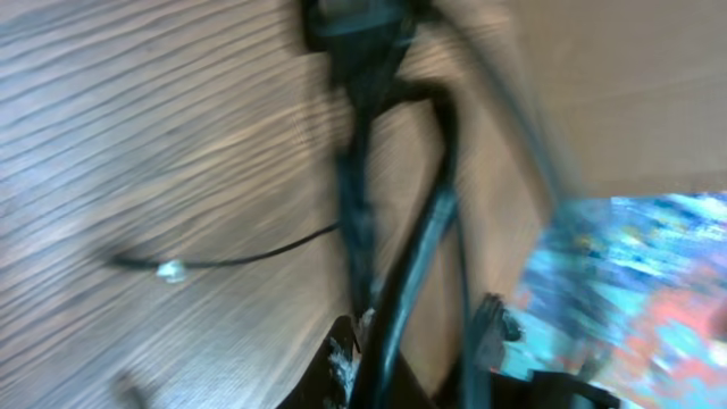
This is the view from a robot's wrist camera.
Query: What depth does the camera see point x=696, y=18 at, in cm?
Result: Around 56.2 cm.
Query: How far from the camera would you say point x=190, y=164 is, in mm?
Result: About 251 mm.
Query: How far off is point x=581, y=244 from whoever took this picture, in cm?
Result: Approximately 89.7 cm.
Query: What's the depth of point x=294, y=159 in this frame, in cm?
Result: Close to 31.4 cm.
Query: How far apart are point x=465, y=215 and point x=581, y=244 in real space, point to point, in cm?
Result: approx 55.0 cm
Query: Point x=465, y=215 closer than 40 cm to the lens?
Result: no
